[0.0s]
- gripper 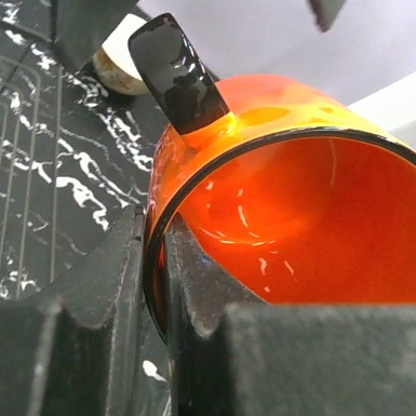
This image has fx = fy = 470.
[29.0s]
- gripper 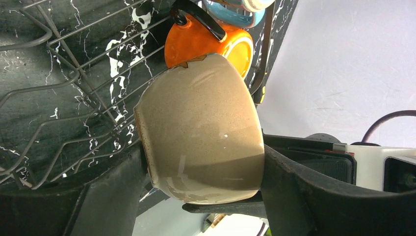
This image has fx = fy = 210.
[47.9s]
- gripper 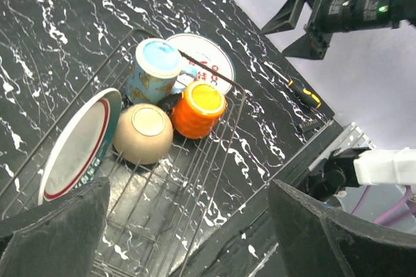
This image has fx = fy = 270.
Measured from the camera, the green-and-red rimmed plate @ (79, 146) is 16 inches away.
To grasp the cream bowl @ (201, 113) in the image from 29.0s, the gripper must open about 3 inches.
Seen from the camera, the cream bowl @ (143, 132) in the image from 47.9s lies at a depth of 18 inches.
